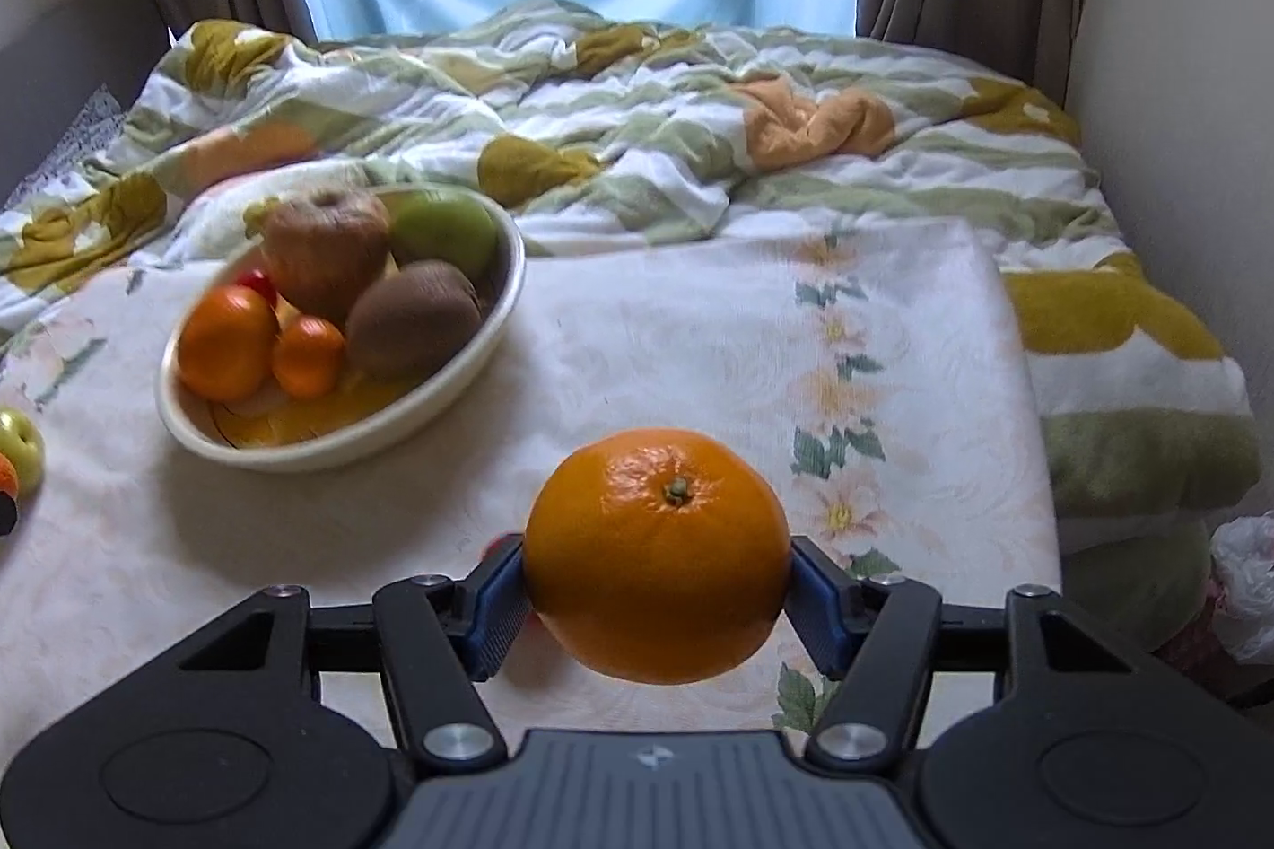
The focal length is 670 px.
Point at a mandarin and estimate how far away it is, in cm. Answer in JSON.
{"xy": [231, 329], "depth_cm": 26.2}
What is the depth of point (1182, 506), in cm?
36.2
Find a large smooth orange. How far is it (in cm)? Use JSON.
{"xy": [655, 540], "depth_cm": 11.0}
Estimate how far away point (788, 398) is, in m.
0.27
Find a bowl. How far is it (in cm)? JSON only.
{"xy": [187, 415], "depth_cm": 25.4}
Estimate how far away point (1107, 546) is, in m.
0.41
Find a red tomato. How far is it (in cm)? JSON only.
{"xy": [257, 281], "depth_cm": 30.4}
